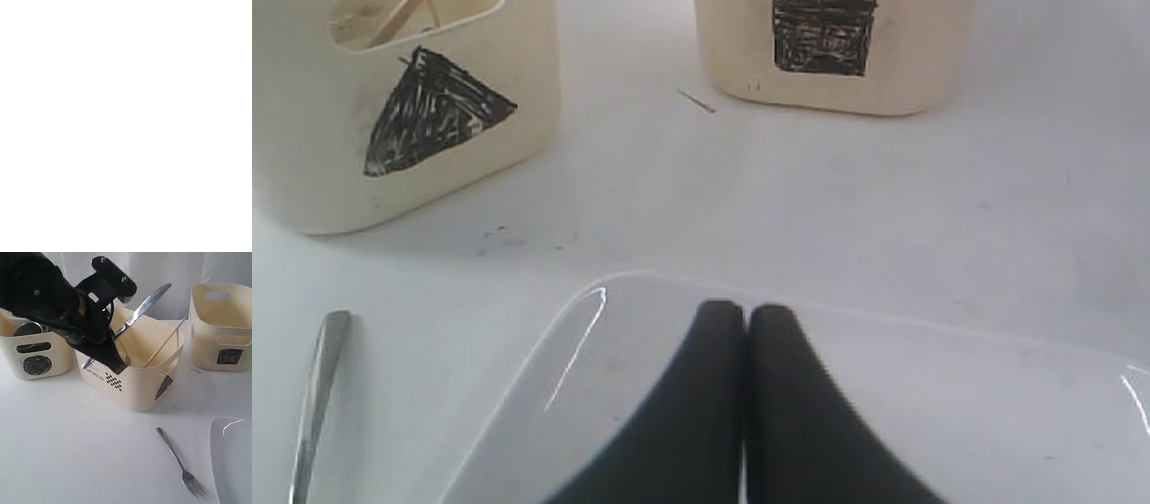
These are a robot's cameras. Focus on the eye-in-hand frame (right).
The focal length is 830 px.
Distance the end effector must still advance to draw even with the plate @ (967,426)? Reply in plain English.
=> For the fingertips to be even with the plate @ (967,426), the arm must advance 157 millimetres.
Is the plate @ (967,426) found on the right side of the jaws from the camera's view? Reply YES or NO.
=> YES
